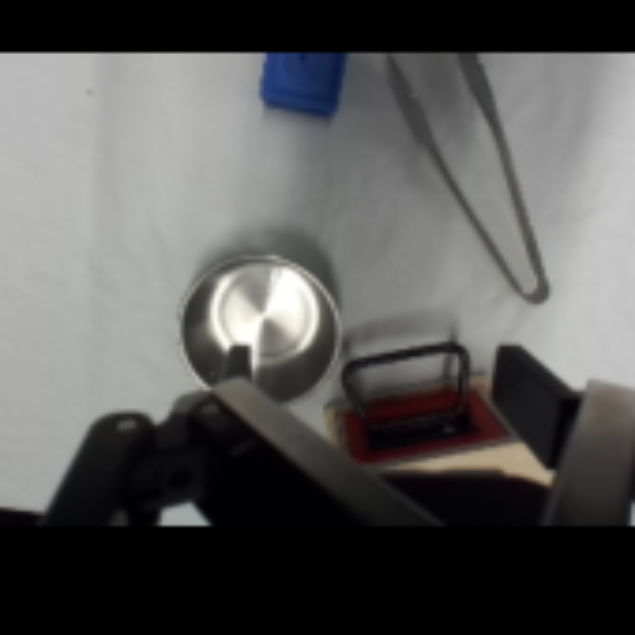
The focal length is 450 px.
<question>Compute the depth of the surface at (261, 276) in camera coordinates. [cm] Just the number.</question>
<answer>39.0</answer>
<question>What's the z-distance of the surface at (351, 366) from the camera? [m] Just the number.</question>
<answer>0.404</answer>
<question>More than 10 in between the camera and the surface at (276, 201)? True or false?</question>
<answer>true</answer>
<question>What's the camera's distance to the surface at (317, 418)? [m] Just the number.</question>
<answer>0.440</answer>
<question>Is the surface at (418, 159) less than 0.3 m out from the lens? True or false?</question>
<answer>false</answer>
